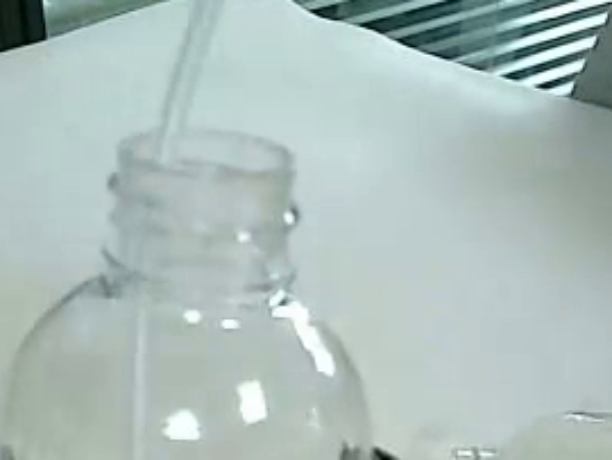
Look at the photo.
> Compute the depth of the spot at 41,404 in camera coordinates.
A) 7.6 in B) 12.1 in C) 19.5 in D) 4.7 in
D) 4.7 in
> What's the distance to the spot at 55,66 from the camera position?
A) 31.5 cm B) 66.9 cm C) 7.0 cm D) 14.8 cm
B) 66.9 cm
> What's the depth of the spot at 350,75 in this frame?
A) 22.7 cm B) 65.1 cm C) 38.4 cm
B) 65.1 cm
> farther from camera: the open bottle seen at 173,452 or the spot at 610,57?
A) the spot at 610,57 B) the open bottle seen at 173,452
A) the spot at 610,57
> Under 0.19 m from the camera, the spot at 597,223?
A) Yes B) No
B) No
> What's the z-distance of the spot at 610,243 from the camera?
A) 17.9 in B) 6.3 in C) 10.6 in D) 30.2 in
A) 17.9 in
